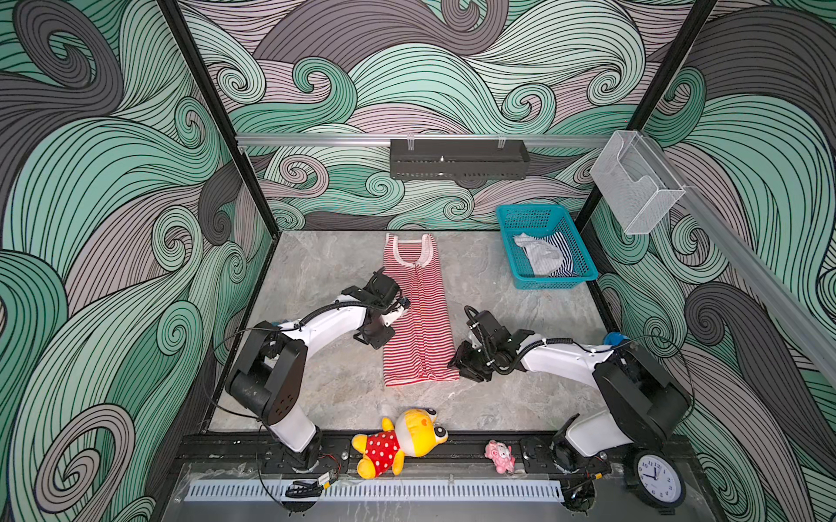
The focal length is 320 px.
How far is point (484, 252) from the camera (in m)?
1.175
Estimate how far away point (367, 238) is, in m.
1.220
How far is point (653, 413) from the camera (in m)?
0.437
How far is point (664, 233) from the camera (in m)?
0.849
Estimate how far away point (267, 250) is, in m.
1.236
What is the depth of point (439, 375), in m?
0.865
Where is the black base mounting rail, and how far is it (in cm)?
(206, 457), 75.4 cm
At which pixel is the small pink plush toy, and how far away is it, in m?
(503, 456), 0.717 m
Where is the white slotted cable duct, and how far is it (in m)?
(214, 490), 0.713 m
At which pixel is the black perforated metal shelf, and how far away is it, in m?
(501, 158), 0.970 m
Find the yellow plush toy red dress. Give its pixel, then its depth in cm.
(415, 433), 71.7 cm
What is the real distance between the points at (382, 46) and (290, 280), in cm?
75.7
